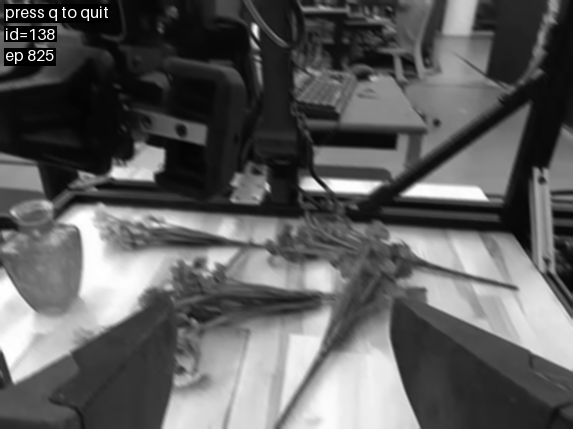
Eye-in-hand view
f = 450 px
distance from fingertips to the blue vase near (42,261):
44.6 cm
